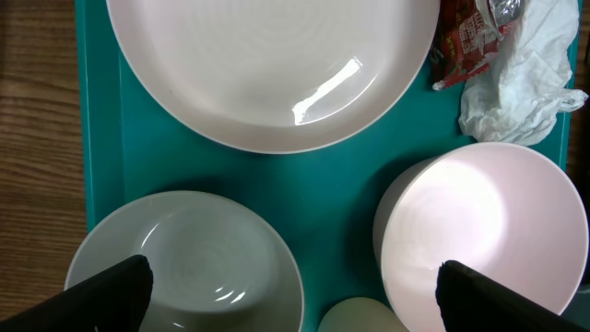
Out of the flat white plate located at <272, 64> and the soft crumpled napkin located at <521, 78>, the one positioned closer to the gripper's fingertips is the flat white plate.
Of the two objects the teal tray located at <92, 138> and the grey-white bowl located at <189, 267>, the farther one from the fingertips is the teal tray.
To place the flat white plate located at <272, 64> at the pale pink bowl located at <475, 230>, the robot would have to move it horizontally to the right in the image.
